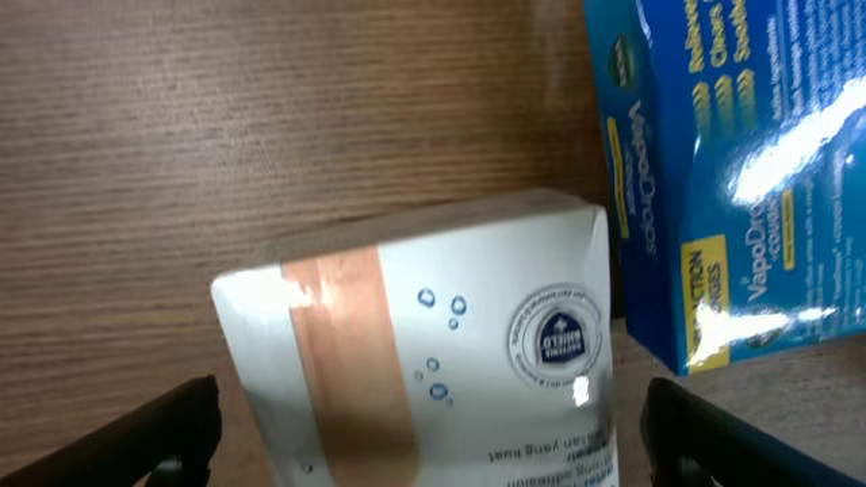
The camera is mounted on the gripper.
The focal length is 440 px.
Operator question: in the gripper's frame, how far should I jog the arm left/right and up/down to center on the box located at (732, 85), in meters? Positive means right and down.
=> +0.062, -0.062
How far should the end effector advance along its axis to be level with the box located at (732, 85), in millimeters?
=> 24
